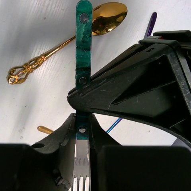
(1) What's the distance from my viewpoint to the fork at column 83, row 48?
Solution: 0.116 m
(2) Can you tell how far the point at column 73, row 86 is from the camera?
Solution: 0.281 m
(3) the depth at the gold spoon at column 109, row 18?
Solution: 0.231 m
(4) What's the length of the vector from the fork at column 83, row 48 to the gold spoon at column 109, row 18?
Solution: 0.143 m
(5) what depth is the point at column 71, row 116 at
Solution: 0.124 m
(6) distance from camera to the point at column 18, row 102?
Solution: 0.244 m
(7) Which object lies further away from the lens, the point at column 183, row 18 or the point at column 113, row 50?
Solution: The point at column 183, row 18
